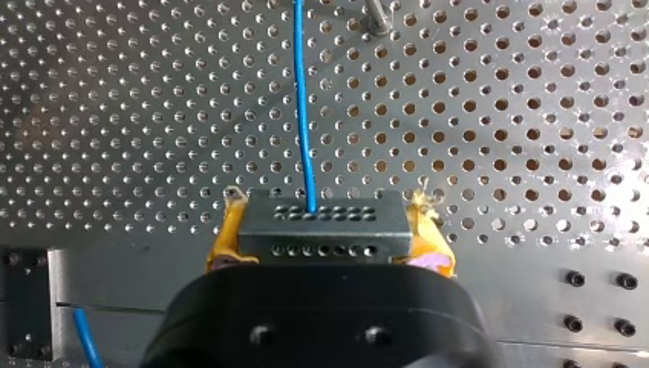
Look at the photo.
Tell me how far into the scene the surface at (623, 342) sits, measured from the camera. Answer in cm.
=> Close to 29.8cm.
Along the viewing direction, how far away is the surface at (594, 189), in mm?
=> It's 298mm away.
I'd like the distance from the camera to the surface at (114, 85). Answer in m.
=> The surface at (114, 85) sits about 0.375m away.
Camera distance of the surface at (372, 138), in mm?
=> 329mm, roughly.
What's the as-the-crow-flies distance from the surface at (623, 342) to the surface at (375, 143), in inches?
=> approx 8.2in
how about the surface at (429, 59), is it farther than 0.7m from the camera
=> No.
